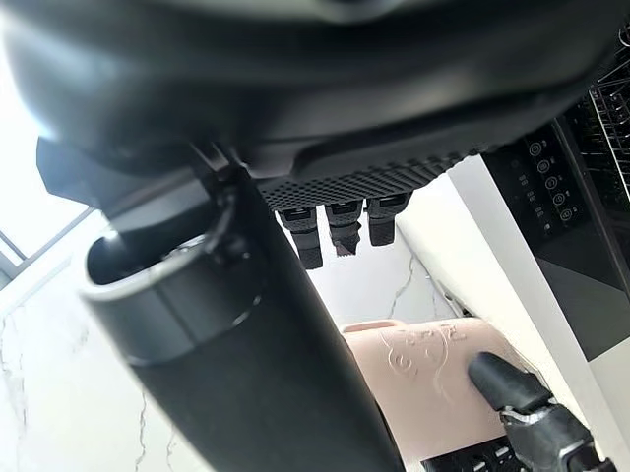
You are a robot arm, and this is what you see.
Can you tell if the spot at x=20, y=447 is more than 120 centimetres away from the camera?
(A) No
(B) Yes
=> A
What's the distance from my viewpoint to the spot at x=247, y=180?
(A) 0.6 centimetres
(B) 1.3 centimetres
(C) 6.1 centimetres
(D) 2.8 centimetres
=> C
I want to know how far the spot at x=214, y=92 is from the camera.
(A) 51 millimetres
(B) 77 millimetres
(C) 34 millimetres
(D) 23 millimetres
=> A
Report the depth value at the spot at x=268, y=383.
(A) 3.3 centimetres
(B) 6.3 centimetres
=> B
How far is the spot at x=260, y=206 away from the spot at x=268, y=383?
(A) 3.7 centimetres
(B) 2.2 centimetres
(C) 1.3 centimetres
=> A
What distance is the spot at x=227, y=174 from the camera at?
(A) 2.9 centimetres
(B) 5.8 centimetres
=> B
